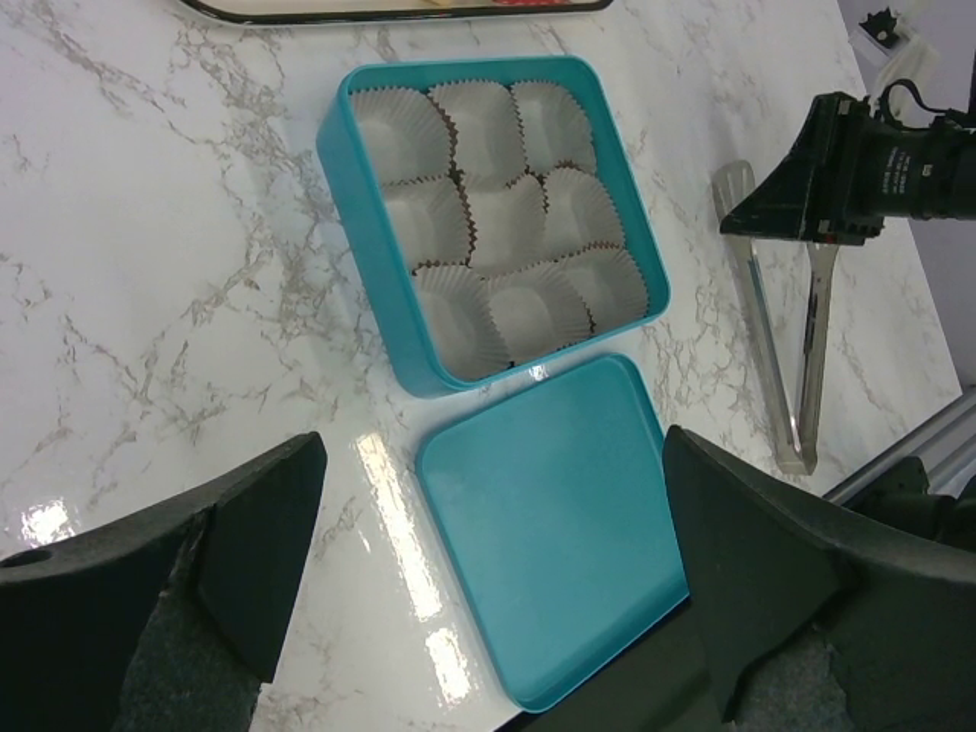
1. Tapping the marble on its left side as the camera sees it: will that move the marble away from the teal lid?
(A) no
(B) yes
A
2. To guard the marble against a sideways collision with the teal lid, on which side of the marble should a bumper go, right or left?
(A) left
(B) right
B
